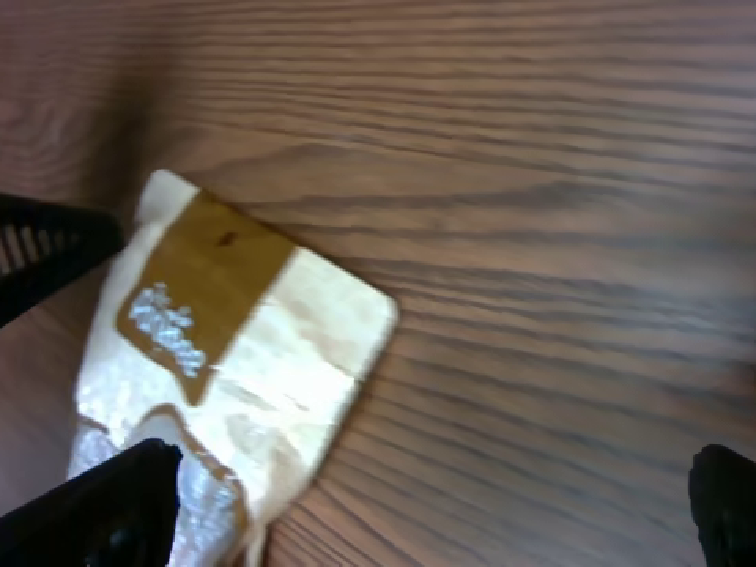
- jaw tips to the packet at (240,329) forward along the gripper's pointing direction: 87 mm
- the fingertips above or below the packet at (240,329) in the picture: Below
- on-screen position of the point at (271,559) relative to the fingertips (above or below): Below
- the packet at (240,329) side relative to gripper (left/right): Left
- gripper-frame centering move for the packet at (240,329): 75 mm to the left; 21 mm down
